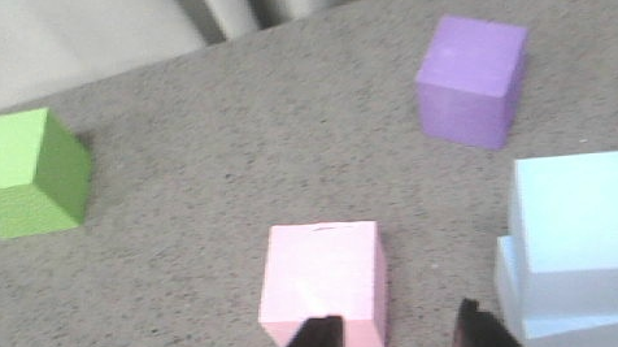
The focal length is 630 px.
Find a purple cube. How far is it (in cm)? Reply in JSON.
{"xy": [471, 73], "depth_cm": 41.0}
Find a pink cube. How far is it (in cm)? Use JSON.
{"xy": [323, 268], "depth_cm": 35.3}
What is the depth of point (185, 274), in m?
0.430
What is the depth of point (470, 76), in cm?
40.9
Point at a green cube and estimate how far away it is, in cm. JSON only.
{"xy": [33, 164], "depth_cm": 41.5}
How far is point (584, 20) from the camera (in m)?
0.502
